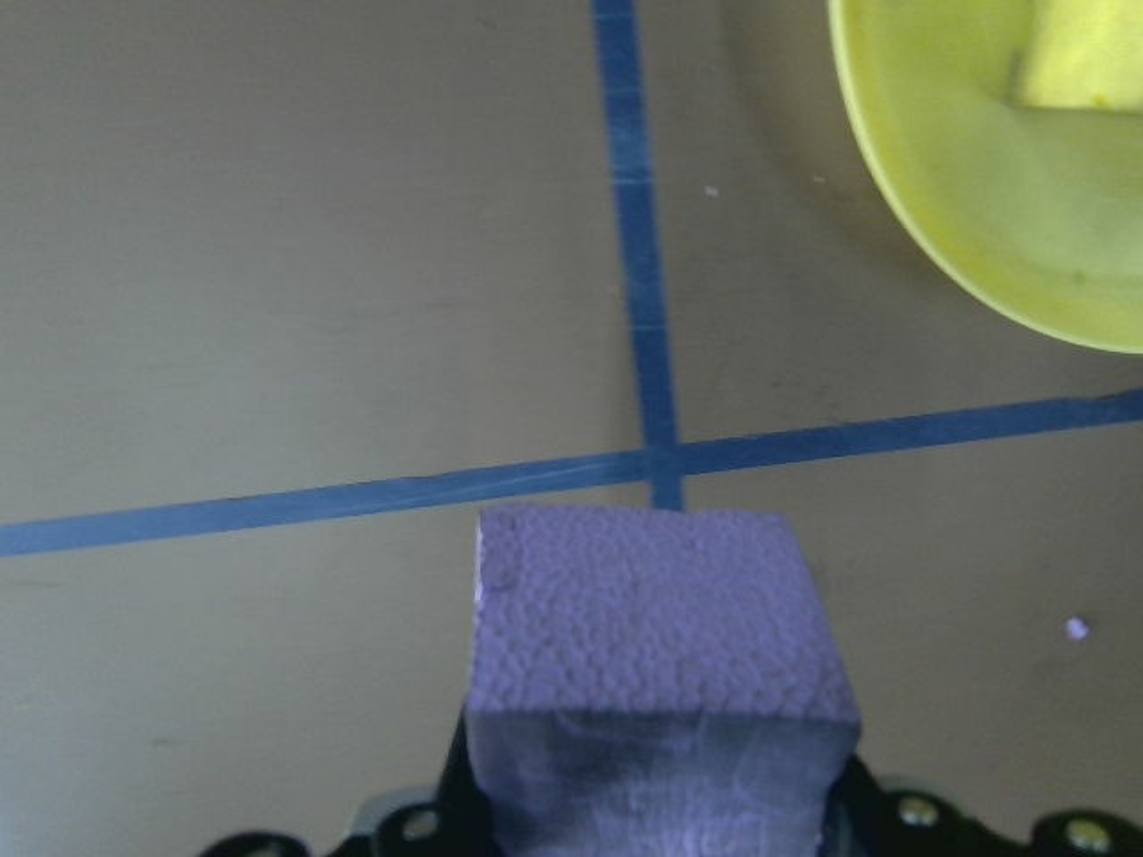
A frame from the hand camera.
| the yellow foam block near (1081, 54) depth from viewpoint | 19 centimetres |
